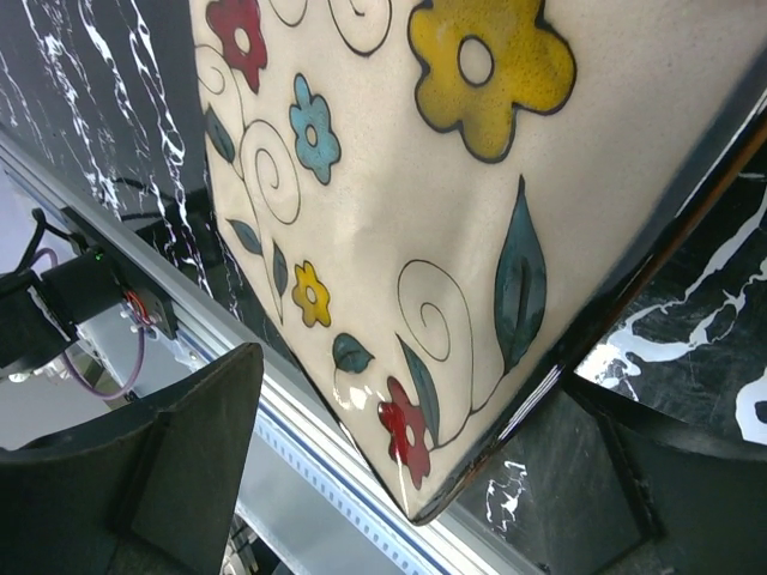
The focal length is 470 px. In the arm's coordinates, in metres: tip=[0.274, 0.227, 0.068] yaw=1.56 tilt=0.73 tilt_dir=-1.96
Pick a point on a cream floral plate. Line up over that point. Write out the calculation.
Cream floral plate: pixel (440, 170)
Going straight down, the gripper lands at: (433, 311)
Gap right in the image ≈ -0.004 m
Gap up in the image ≈ 0.050 m
Image right, in the arm's axes = (cos(yaw), sin(yaw)) = (cos(1.56), sin(1.56)) = (0.011, 1.000)
Image up, in the arm's axes = (-sin(yaw), cos(yaw)) = (-1.000, 0.011)
Move = gap right · image right + gap up · image up = -0.004 · (0.011, 1.000) + 0.050 · (-1.000, 0.011) = (-0.050, -0.003) m
Target = tip + move = (0.274, 0.227) + (-0.050, -0.003) = (0.224, 0.224) m
Length of the move = √((-0.050)² + (-0.003)²) = 0.050 m
Lined up to begin with (within 0.02 m)? 0.050 ≥ 0.02, so no
